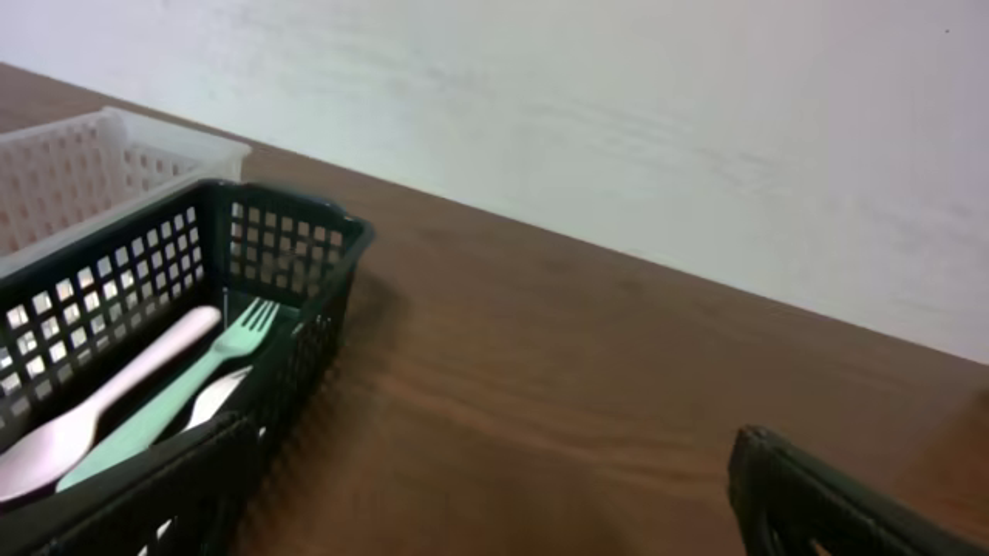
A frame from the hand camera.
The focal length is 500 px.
remaining stroke from the fingertips to the black basket at pixel <294, 246> (mm)	253
the black basket at pixel <294, 246> sideways correction (mm; positive means right)	-138
